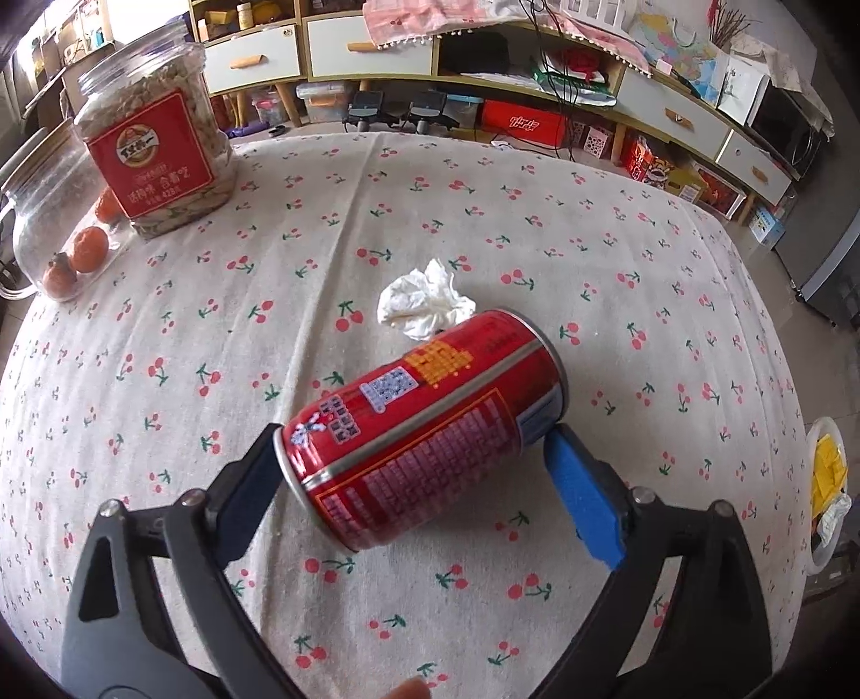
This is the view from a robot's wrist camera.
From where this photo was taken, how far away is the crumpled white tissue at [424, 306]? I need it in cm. 14.2cm
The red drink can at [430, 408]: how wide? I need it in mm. 44mm
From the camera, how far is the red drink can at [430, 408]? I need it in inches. 3.4in
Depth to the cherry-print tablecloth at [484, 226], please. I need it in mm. 191mm
